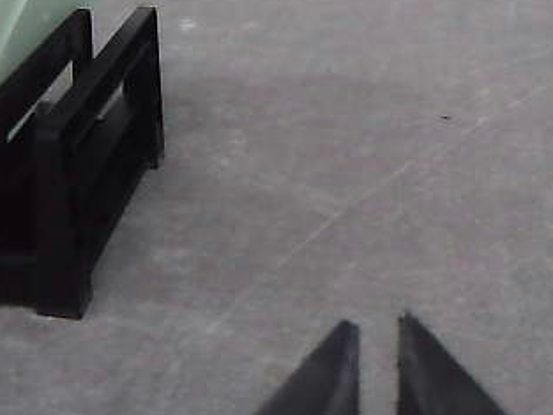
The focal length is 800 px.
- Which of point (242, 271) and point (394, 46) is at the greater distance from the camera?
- Point (394, 46)
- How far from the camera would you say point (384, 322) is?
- About 30.9 centimeters
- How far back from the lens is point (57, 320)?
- About 30.9 centimeters
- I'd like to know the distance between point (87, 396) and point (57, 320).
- About 4.1 centimeters
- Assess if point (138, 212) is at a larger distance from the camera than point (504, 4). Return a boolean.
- False
